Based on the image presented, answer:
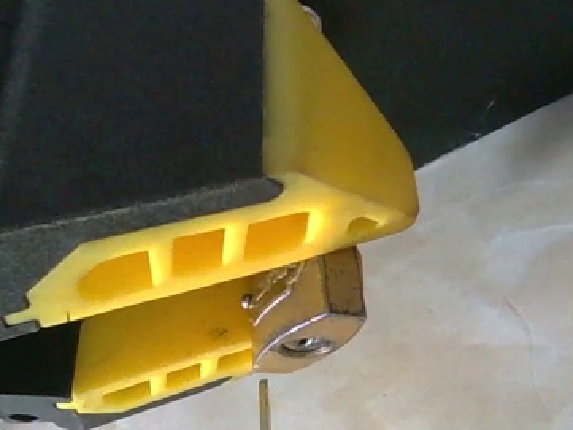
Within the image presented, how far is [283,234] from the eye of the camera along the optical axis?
0.305 feet

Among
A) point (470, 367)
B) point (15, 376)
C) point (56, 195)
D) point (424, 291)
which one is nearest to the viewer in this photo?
point (56, 195)

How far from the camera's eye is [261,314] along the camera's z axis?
0.105m

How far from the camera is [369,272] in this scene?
16.9 centimetres

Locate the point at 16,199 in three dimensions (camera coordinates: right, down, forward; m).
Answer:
(-0.029, -0.002, 0.067)

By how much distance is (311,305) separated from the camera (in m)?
0.097

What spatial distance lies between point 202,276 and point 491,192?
92 mm

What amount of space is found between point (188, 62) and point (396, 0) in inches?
3.09

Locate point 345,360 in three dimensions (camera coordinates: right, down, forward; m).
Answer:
(0.015, 0.037, 0.156)

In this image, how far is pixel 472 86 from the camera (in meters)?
0.160

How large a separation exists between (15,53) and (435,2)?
9.8 centimetres

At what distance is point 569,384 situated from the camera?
0.382 feet

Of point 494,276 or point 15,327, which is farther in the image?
point 494,276

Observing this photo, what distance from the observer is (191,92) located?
8.1 centimetres

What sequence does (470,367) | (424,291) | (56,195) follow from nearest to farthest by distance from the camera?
(56,195), (470,367), (424,291)

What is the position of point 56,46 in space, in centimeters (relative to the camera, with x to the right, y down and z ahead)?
(-2.9, -2.1, 8.0)

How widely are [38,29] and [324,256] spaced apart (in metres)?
0.052

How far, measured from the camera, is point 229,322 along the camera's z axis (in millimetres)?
119

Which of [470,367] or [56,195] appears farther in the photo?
[470,367]

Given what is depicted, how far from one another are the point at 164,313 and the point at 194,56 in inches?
2.13

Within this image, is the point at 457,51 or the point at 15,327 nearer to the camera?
the point at 15,327

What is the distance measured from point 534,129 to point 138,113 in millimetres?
114

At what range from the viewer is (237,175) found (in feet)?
0.249
